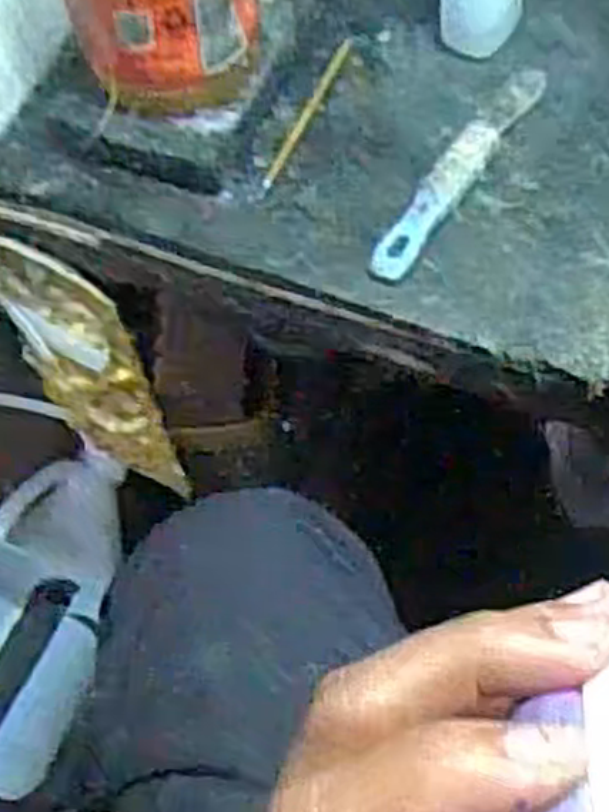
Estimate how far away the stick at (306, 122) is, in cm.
50.9
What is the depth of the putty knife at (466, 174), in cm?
48.7
